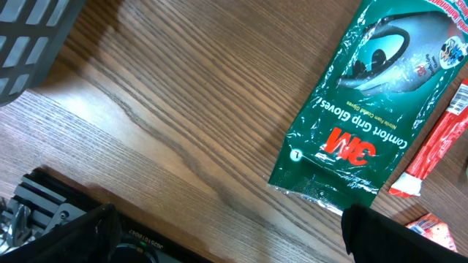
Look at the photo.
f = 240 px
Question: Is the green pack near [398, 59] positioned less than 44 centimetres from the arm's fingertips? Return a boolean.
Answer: True

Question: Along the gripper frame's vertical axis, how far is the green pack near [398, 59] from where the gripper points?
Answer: Up by 3.4 centimetres

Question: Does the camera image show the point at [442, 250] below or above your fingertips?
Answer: Below

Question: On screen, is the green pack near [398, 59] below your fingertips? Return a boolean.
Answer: False

